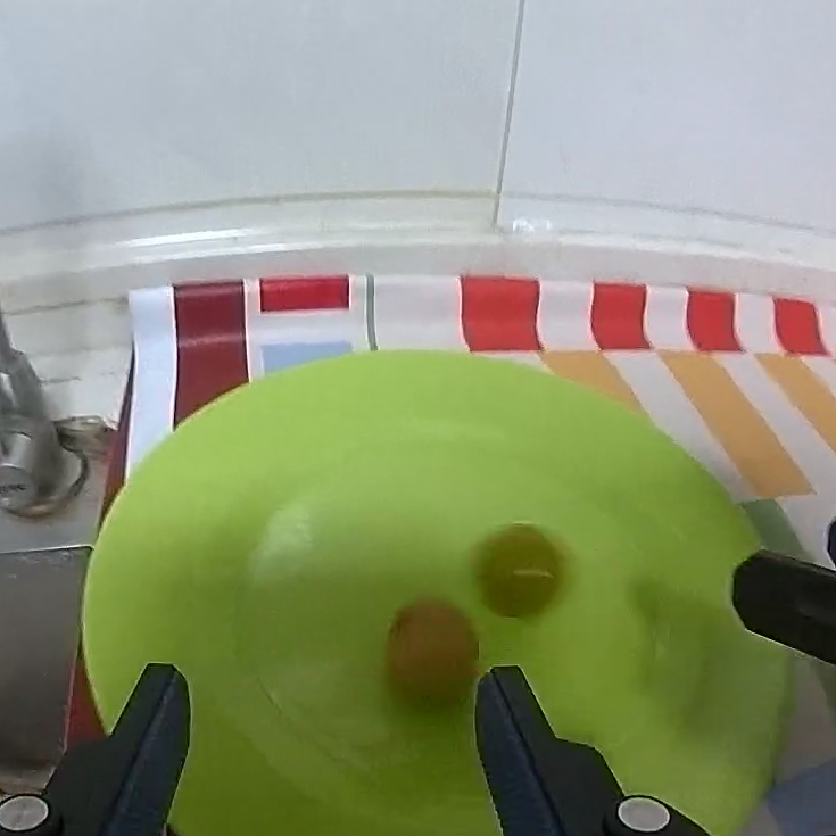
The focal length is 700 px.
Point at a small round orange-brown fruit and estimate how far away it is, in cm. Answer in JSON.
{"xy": [431, 653], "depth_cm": 17.8}
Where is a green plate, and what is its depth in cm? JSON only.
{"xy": [261, 549], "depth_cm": 22.1}
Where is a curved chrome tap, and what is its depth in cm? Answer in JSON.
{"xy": [33, 473], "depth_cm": 23.2}
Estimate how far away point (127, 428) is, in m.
0.279
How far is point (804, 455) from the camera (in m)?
0.277
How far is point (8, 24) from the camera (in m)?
0.215
